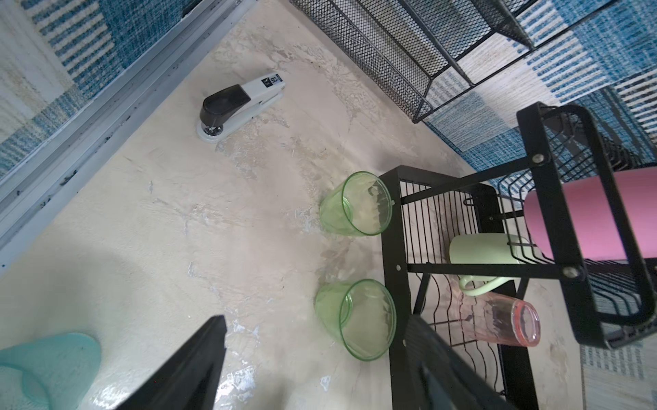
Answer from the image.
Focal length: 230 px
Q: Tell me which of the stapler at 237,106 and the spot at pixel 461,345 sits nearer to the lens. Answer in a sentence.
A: Of the stapler at 237,106 and the spot at pixel 461,345, the one in front from the camera's view is the stapler at 237,106.
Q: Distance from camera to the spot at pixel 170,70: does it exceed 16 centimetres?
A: Yes
